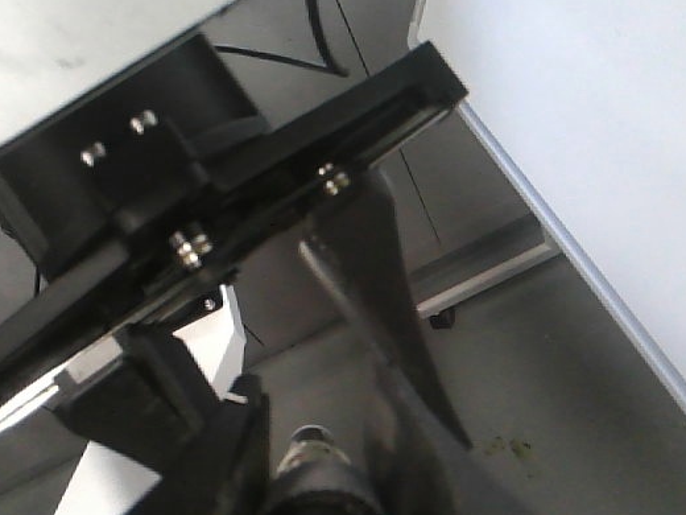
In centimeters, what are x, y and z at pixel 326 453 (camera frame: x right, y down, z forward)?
(-0.2, 2.9, 9.7)

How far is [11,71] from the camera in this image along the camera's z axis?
0.284 feet

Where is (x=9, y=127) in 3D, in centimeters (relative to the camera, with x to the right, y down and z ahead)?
(-4.6, -1.8, 8.9)

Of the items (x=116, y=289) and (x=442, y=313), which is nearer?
(x=116, y=289)

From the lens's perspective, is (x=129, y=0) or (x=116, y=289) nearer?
(x=129, y=0)

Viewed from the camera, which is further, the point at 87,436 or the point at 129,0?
the point at 87,436

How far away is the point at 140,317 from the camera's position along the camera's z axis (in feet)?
0.544

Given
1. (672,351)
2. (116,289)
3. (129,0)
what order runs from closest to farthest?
(129,0) → (116,289) → (672,351)

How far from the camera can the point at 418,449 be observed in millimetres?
87

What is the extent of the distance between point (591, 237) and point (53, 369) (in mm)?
466

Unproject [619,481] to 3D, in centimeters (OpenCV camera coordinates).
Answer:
(43.1, 34.9, 105.7)

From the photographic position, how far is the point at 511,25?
0.594 m

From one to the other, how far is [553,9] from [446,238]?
710 mm

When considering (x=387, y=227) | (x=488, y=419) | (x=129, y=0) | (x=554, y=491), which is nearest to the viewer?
(x=129, y=0)

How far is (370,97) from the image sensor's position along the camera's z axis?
16.0 cm

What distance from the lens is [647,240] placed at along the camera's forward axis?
48.0cm

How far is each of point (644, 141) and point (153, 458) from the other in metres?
0.415

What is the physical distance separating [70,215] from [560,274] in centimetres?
124.5

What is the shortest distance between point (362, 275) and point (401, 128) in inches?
1.65

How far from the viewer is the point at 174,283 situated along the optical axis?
16.1 centimetres

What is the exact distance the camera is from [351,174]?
16.7 cm

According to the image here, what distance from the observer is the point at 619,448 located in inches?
42.66

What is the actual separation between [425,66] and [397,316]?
2.51 inches
